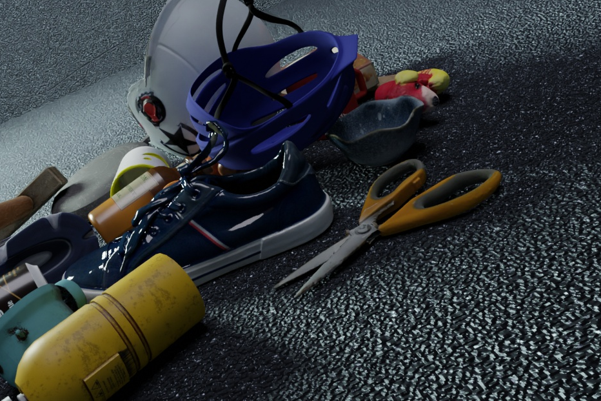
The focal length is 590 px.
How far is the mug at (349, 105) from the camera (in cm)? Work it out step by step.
Opposite edges: (285, 91), (366, 80)
Physical size across the view ≈ 11.5 cm
Apparent size = √((366 - 285)² + (91 - 80)²) = 82 px
Depth = focal length · physical size / apparent size = 590 · 11.5 / 82 = 82.7 cm
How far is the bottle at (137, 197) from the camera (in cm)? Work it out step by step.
Opposite edges: (96, 230), (178, 172)
Physical size across the view ≈ 12.3 cm
Apparent size = √((178 - 96)² + (230 - 172)²) = 100 px
Depth = focal length · physical size / apparent size = 590 · 12.3 / 100 = 72.6 cm
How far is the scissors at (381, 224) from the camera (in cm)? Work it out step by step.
Opposite edges: (273, 286), (500, 173)
Physical size across the view ≈ 23.5 cm
Apparent size = √((500 - 273)² + (286 - 173)²) = 254 px
Depth = focal length · physical size / apparent size = 590 · 23.5 / 254 = 54.6 cm
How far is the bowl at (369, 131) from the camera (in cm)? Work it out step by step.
Opposite edges: (327, 132), (417, 132)
Physical size across the view ≈ 10.3 cm
Apparent size = 417 - 327 = 90 px
Depth = focal length · physical size / apparent size = 590 · 10.3 / 90 = 67.5 cm
